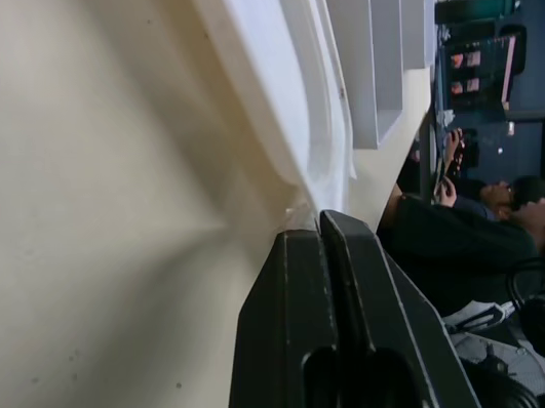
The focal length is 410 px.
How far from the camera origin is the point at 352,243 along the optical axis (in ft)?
0.24

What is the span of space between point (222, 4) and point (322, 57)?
57mm

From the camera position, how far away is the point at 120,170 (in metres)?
0.08

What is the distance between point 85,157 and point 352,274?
50mm

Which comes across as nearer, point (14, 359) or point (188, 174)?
point (14, 359)

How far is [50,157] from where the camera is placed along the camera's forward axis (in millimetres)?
66

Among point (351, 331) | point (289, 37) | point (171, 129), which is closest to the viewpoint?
point (351, 331)

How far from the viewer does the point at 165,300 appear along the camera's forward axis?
0.287 feet

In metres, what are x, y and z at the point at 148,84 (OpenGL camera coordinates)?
(-0.025, 0.024, -0.080)

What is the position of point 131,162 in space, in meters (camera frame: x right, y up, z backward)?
(-0.028, 0.008, -0.079)

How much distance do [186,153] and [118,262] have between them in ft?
0.09

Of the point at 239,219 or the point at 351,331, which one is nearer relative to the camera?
the point at 351,331

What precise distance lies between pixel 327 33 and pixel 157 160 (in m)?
0.08

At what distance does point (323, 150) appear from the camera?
12.7cm

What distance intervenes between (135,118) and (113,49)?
0.043 ft

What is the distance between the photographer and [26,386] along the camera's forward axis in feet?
0.21

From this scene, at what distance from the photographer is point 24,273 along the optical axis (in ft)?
0.21

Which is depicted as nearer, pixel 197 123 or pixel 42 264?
pixel 42 264

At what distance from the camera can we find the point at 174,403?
90 mm

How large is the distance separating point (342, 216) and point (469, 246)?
0.91 meters

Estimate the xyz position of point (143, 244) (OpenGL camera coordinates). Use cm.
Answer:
(-2.6, -0.8, -8.2)

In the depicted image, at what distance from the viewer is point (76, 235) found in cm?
7.0

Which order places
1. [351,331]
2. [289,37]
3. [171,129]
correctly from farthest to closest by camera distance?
[289,37], [171,129], [351,331]
